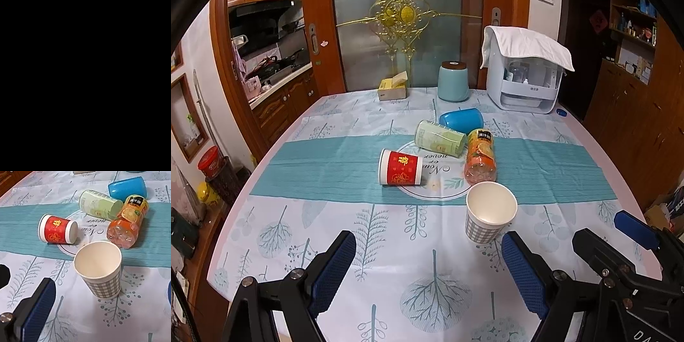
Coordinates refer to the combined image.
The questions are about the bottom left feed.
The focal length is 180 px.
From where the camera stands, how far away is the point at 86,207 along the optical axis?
0.462 meters

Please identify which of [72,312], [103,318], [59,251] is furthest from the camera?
[59,251]

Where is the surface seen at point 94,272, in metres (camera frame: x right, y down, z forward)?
(0.013, 0.025, 0.289)

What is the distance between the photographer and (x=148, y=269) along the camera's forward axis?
334 millimetres

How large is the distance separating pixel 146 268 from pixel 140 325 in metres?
0.115

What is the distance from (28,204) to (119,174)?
1.204 ft

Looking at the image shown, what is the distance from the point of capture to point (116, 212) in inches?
16.75

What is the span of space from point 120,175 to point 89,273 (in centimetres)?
49.7

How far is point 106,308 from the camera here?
0.303 meters

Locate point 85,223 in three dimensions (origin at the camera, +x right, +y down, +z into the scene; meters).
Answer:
(0.001, -0.087, 0.476)

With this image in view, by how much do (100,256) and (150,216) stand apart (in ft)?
0.725

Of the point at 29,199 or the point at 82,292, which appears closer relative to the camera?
the point at 82,292

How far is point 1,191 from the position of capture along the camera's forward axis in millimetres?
1552

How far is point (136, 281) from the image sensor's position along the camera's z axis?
1.061ft

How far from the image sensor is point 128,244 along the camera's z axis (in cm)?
36.7

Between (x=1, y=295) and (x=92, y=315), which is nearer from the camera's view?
(x=92, y=315)

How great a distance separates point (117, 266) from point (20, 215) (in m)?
0.465

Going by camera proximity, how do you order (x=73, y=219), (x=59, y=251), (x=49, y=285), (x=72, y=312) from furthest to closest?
(x=73, y=219) → (x=59, y=251) → (x=72, y=312) → (x=49, y=285)

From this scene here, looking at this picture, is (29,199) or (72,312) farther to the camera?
(29,199)

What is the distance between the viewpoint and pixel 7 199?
0.735 m

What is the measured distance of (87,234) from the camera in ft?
1.452

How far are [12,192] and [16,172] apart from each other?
115.4 centimetres

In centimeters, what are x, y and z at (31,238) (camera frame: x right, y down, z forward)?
(-14.9, -4.6, 48.9)
